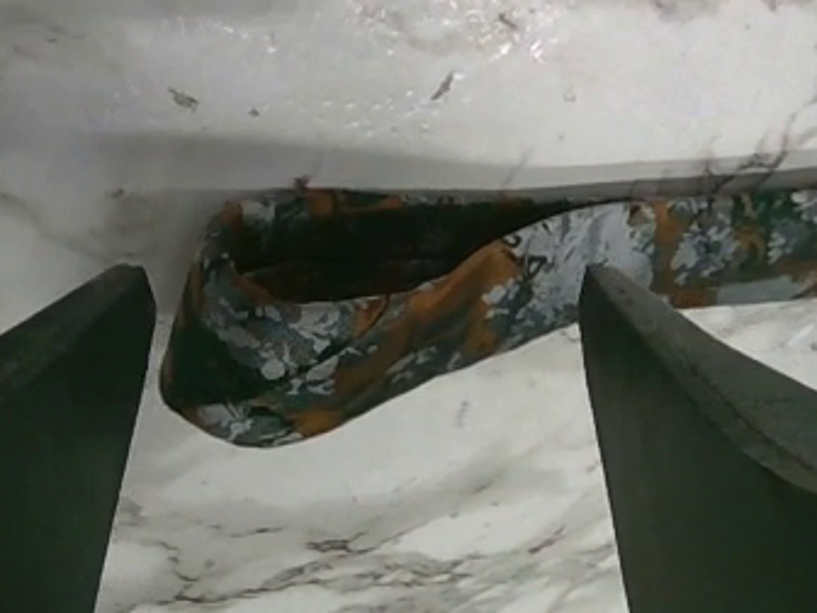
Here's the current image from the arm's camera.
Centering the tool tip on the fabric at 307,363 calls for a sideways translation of 1.1 centimeters left.
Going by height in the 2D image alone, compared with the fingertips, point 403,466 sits lower.
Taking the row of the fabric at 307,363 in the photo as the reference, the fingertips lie above it.
